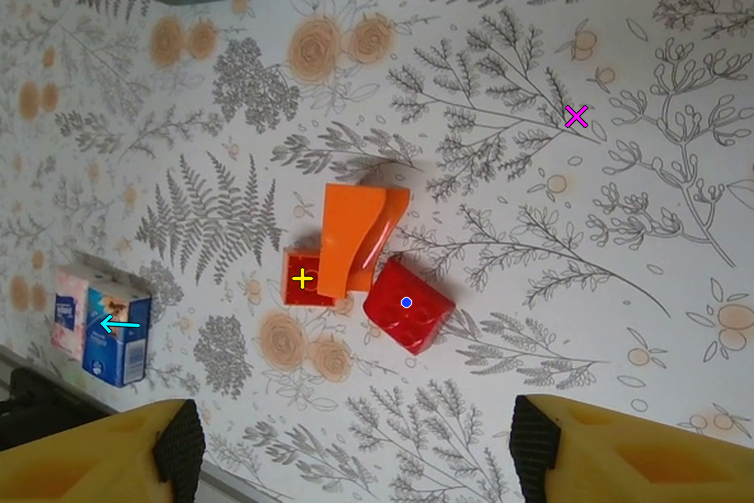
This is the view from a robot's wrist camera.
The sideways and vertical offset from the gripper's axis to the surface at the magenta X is 0.110 metres right and 0.021 metres up.
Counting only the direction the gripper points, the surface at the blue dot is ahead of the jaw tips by 0.158 metres.
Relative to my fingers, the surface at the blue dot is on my right.
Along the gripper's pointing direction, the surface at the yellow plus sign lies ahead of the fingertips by 0.190 metres.
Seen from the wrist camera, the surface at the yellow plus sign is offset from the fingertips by 0.029 metres left.
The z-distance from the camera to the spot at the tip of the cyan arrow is 0.402 metres.
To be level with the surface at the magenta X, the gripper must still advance 0.170 metres.
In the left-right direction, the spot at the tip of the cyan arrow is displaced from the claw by 0.203 metres left.
